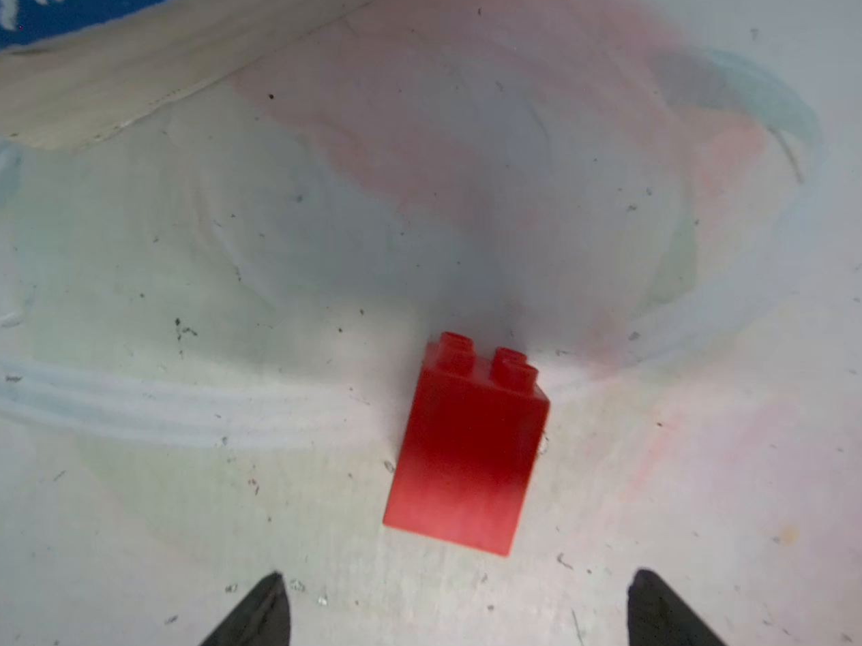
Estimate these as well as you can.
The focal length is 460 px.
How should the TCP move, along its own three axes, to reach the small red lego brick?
Right by 0 inches, up by 0 inches, forward by 1 inch
